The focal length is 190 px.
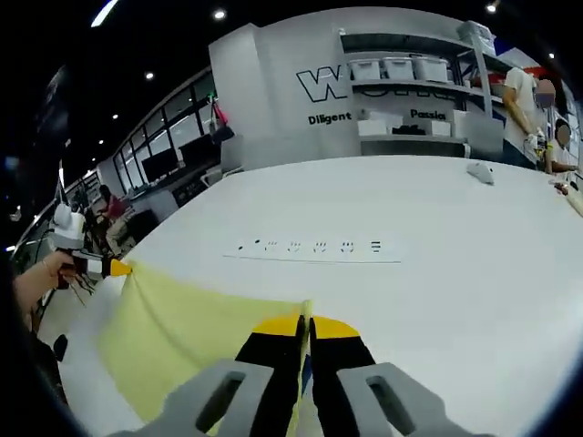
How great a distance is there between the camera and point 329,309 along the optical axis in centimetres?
19.7

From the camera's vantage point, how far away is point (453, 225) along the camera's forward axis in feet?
0.859

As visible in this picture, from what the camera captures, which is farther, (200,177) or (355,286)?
(200,177)

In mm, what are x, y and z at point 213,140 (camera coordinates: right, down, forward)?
(-1151, -1136, 2120)

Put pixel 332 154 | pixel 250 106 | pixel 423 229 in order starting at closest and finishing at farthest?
pixel 423 229 → pixel 250 106 → pixel 332 154

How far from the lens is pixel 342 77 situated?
5.722 ft

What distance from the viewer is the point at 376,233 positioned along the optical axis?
0.295m

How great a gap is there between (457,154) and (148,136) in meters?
5.967

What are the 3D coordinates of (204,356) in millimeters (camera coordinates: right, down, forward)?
(-106, 138, 154)

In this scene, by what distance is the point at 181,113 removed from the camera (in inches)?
109.05

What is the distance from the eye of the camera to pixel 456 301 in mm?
153

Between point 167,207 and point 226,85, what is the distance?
1.698 meters

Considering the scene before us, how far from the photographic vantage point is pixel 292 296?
8.80 inches

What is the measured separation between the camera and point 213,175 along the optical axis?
2.023 metres

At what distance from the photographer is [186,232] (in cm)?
45.2

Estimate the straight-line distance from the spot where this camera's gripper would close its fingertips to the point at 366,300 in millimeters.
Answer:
94

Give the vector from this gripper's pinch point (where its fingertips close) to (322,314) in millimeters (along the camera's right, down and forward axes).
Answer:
(11, 39, 67)

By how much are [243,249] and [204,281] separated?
0.300 feet

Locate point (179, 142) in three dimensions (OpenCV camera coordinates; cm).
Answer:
(-255.8, -179.2, 313.1)

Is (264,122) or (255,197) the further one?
(264,122)

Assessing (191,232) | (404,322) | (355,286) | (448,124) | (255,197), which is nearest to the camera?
(404,322)

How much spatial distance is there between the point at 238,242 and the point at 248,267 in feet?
0.278

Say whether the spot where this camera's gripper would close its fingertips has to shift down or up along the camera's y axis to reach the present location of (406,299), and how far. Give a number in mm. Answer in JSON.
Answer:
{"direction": "down", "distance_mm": 24}

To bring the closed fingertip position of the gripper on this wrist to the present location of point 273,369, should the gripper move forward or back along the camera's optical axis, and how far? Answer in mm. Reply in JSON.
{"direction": "back", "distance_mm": 69}

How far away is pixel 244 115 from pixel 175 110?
2244 millimetres

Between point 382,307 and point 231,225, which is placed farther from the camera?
point 231,225

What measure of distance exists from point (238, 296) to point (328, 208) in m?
0.254
